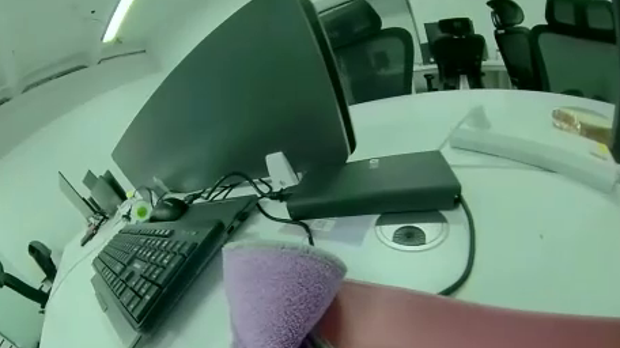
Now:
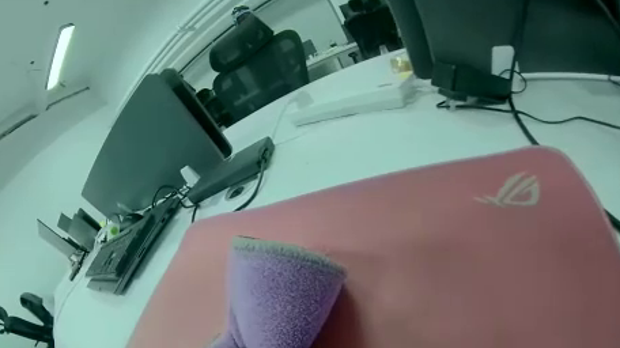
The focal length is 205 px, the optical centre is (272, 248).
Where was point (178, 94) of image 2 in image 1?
[316, 35]
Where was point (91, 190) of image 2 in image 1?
[123, 153]
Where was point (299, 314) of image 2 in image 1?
moved
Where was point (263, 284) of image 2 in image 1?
moved
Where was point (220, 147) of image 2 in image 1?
[348, 136]
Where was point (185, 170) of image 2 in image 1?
[275, 158]
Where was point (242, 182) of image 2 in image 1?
[407, 218]
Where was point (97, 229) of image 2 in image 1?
[122, 198]
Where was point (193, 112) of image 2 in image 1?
[329, 70]
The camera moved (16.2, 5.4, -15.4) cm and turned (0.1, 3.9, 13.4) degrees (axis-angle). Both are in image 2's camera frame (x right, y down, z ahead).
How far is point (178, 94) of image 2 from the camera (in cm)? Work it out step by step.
Same point in image 1: (316, 35)
Lens distortion: too large to triangulate
Depth by eye ≈ 32.4 cm
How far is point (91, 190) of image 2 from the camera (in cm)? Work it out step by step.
Same point in image 1: (123, 153)
Lens distortion: too large to triangulate
Depth by eye ≈ 66.6 cm
